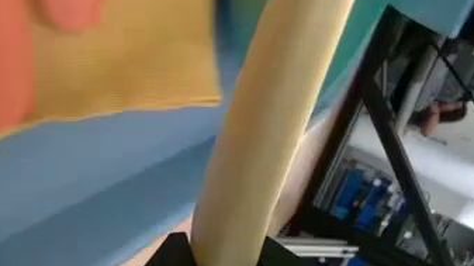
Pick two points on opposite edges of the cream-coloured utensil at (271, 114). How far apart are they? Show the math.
Physical size: about 1.4 cm
Opposite edges: (233, 101), (306, 126)
Size in pixels = sqrt((306 - 233)^2 + (126 - 101)^2) = 77 px
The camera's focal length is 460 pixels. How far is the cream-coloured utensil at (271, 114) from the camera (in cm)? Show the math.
Distance from the camera = focal length * physical size / size in pixels = 460 * 1.4 / 77 = 8.4 cm
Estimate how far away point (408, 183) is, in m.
0.620
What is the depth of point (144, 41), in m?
0.132
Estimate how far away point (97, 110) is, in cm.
12.6
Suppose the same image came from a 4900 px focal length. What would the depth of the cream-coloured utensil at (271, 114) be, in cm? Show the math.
Distance from the camera = focal length * physical size / size in pixels = 4900 * 1.4 / 77 = 89.1 cm
